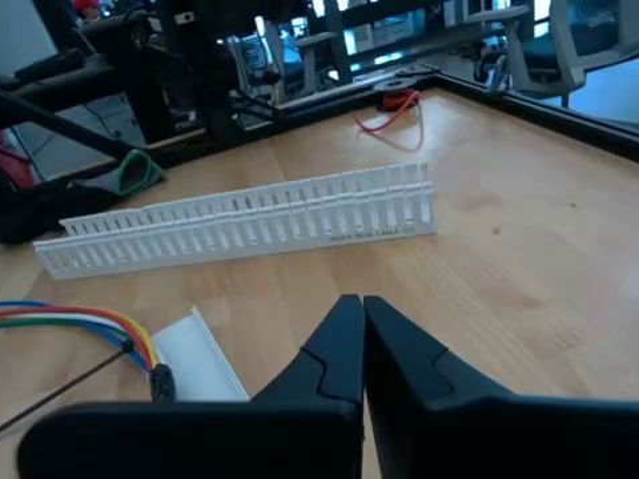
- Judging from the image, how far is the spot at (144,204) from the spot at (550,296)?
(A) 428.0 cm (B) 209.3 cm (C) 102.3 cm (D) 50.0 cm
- (D)
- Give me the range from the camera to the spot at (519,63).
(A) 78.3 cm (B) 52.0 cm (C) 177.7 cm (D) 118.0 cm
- (C)
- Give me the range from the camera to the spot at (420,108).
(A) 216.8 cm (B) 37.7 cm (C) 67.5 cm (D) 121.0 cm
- (C)
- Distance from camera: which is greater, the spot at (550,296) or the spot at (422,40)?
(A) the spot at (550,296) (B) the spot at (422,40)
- (B)
